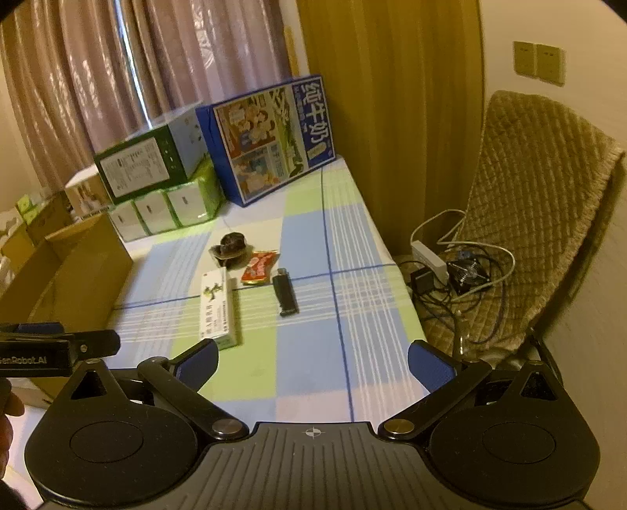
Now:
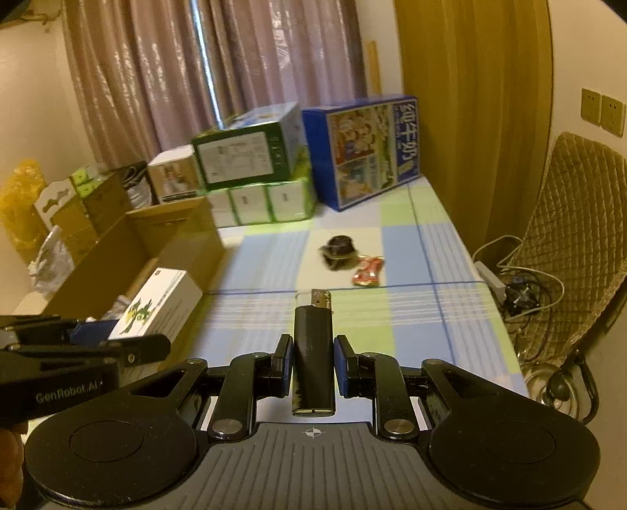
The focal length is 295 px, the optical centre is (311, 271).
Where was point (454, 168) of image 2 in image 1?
[376, 145]
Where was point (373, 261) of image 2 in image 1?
[264, 256]
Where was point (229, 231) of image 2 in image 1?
[140, 243]
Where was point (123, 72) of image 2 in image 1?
[58, 93]
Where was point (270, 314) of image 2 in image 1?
[163, 325]
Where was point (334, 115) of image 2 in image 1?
[222, 108]
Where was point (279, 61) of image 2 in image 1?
[204, 63]
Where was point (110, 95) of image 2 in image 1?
[48, 118]
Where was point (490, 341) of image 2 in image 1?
[396, 335]
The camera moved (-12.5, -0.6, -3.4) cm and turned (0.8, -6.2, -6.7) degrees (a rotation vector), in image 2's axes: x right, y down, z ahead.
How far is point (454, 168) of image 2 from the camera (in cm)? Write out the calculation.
Match in image 1: (376, 145)
Lens distortion: too large to triangulate
Depth ≈ 76.9 cm
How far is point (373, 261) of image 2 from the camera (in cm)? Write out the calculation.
Match in image 1: (264, 256)
Lens distortion: small
Corrected for the turn = (264, 256) rotated by (-0.8, 6.2, 6.7) degrees = (298, 257)
Parallax in x = 298 − 373 = -75 px
Pixels from centre = 298 − 311 = -13 px
Depth = (focal length × move right − pixels from centre × move ahead) ÷ parallax = (295 × (-12.5) − (-13) × (-3.4)) ÷ (-75) = (-3687.5 − 44.2) ÷ (-75) = -3731.7 ÷ (-75) = 49.8 cm
